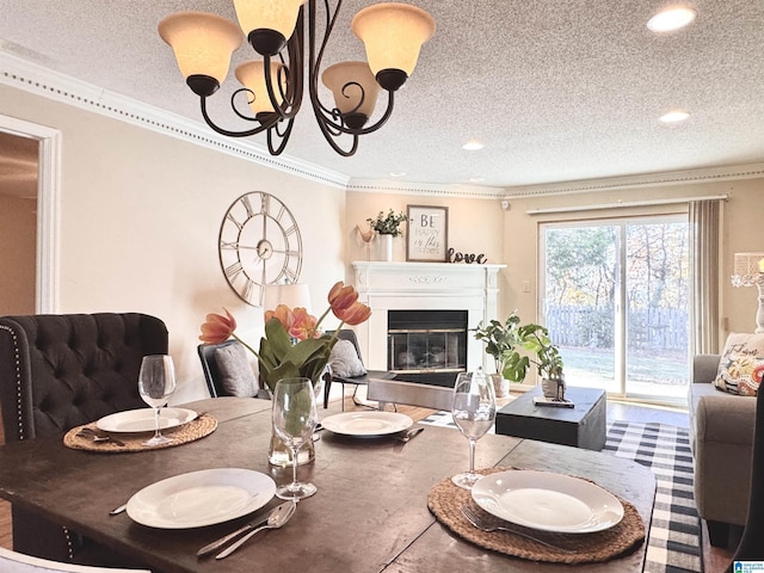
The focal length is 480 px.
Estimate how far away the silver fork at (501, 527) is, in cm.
84.9
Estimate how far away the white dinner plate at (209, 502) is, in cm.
93.6
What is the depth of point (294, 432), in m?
1.00
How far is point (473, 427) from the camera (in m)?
1.04
